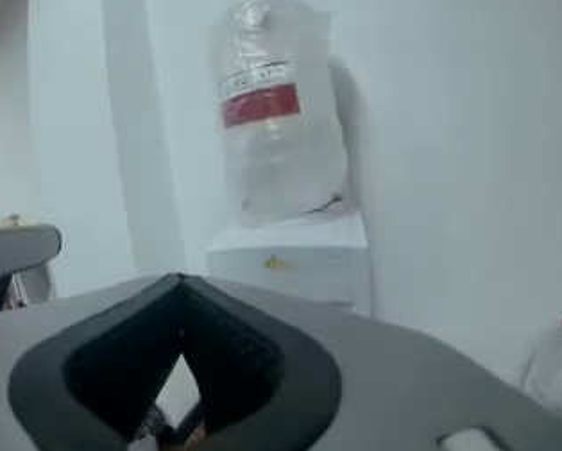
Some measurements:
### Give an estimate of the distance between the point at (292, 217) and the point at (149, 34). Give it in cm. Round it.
about 80 centimetres

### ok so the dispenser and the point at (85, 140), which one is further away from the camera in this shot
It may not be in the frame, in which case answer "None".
the point at (85, 140)

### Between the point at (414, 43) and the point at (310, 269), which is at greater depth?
the point at (414, 43)

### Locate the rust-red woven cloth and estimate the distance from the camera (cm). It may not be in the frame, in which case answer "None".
None

